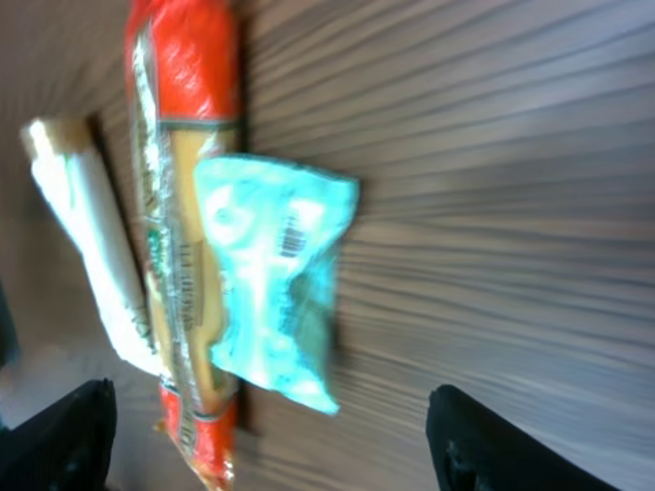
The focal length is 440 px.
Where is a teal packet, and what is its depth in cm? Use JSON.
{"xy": [274, 205], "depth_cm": 20.6}
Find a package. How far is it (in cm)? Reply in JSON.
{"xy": [68, 172], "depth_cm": 31.2}
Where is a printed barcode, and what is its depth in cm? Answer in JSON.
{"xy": [294, 237], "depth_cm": 20.2}
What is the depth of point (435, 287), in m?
0.195
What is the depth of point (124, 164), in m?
0.327
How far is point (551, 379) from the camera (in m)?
0.175
